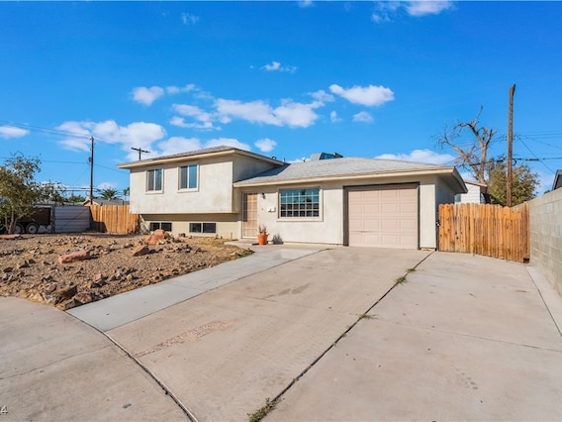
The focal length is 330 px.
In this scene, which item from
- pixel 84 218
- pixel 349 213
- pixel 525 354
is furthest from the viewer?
pixel 84 218

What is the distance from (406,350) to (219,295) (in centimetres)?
351

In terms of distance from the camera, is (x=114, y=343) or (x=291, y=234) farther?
(x=291, y=234)

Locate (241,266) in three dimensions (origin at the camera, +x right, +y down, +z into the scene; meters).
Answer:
(-1.03, 1.46, 8.65)

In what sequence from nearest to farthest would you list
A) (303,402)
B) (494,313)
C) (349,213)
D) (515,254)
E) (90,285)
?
(303,402) < (494,313) < (90,285) < (515,254) < (349,213)

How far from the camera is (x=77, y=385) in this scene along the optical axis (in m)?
3.22

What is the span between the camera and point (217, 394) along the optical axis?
301 cm

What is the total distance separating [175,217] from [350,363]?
15497mm

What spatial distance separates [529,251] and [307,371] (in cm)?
932

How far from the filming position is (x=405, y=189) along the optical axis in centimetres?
1166

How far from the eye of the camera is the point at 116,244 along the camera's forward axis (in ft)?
40.5

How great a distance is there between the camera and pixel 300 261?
30.5 ft

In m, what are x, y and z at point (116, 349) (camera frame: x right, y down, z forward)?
(-2.08, 1.74, 4.10)

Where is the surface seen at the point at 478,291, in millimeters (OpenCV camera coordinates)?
(3647, 1495, 6298)

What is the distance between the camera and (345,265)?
8454 mm

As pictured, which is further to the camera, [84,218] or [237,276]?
[84,218]

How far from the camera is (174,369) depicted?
350cm

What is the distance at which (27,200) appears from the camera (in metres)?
17.3

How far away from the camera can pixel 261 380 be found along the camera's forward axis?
3.21 meters

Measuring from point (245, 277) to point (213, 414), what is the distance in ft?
15.6

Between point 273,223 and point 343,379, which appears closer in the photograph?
point 343,379

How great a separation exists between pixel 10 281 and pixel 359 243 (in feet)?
33.8

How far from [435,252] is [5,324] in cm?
1090
